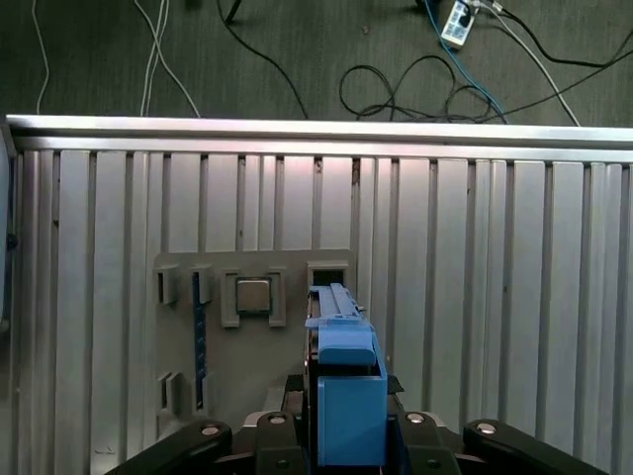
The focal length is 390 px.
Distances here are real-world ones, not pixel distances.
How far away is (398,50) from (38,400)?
1.273m

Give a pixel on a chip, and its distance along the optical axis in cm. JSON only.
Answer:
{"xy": [254, 293], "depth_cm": 39.1}

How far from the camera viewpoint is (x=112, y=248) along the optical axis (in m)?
0.416

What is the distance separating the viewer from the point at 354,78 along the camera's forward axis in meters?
1.253

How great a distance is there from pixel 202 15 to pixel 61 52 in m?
0.482

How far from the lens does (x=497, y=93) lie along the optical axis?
4.085ft

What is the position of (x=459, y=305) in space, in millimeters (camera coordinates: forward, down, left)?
(409, 66, -152)

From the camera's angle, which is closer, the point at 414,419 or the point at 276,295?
the point at 414,419

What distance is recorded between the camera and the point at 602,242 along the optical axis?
1.327 ft

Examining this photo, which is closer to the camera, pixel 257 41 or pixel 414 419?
pixel 414 419

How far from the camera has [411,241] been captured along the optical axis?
1.344 ft

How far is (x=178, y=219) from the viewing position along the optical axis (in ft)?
1.359

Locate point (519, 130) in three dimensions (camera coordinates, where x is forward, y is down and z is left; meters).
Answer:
(0.403, -0.116, -0.213)

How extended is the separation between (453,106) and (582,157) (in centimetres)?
92.8

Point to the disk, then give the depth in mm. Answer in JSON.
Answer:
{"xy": [346, 387], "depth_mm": 117}

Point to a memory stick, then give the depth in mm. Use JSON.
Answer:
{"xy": [199, 337], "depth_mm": 386}

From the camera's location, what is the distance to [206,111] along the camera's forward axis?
1266 millimetres

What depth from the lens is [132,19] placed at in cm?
127.0

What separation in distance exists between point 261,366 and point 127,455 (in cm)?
17.8

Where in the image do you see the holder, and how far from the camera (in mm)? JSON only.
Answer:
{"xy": [248, 337], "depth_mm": 404}

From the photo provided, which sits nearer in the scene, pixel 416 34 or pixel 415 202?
pixel 415 202
